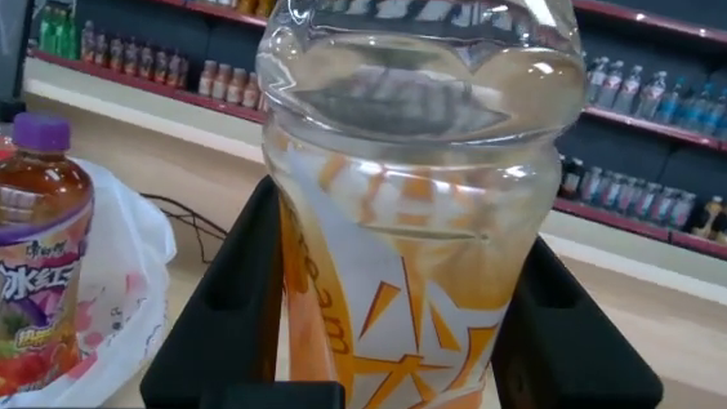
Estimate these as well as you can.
What distance is the point at (x=677, y=143) from the camera at? 1758 millimetres.
Estimate, in the real 3D scene, the distance from the point at (x=197, y=134) to the point at (x=208, y=58). 1501 millimetres.
I want to know how far the point at (x=593, y=90) is from the point at (x=677, y=143). 436 millimetres.
Camera-to-point at (x=208, y=58) range? 1823 millimetres.
